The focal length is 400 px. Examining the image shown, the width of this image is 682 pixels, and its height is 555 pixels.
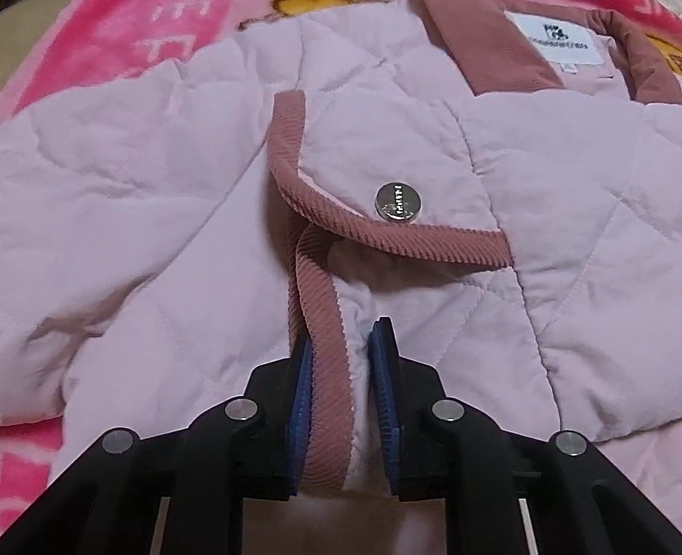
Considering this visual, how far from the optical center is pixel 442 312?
0.380ft

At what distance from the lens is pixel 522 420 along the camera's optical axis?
0.327ft

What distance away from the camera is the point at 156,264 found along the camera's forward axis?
13.4 cm

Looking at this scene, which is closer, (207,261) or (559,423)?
(559,423)

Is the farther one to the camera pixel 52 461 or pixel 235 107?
pixel 235 107

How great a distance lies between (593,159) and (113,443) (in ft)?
0.606

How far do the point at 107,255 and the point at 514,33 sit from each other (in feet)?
0.801

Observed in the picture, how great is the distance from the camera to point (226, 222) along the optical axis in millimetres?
145

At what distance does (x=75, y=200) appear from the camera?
0.142 metres

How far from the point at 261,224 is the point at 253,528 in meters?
0.105

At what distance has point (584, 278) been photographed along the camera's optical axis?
0.116 m

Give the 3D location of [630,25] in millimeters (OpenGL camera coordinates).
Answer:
(258, 213, -234)

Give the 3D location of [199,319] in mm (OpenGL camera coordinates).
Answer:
(-47, -14, -128)

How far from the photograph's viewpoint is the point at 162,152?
0.158 metres

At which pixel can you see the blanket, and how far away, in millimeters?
(133, 9), 256 millimeters

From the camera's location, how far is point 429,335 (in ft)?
0.375

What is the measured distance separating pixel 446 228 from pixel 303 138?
57 millimetres

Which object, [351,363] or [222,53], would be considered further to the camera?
[222,53]
